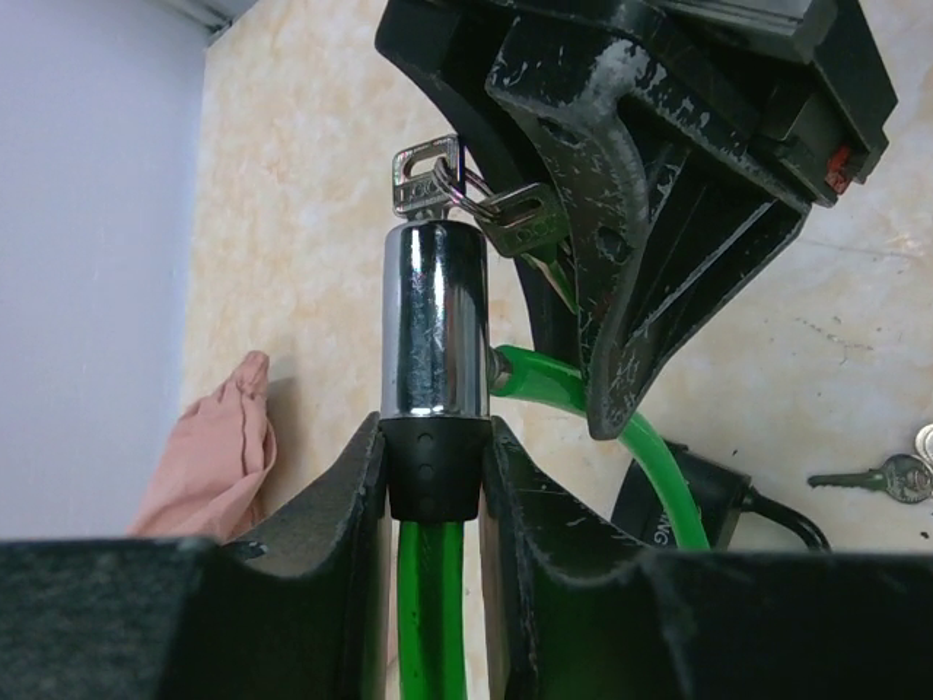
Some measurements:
The small key at (904, 477) appears at a camera distance of twenty-four centimetres.
The chrome cylinder at (436, 321) appears at a camera distance of twelve centimetres.
The width across the chrome cylinder at (436, 321) works out to two centimetres.
The span of the chrome cylinder at (436, 321) along its longest direction is four centimetres.
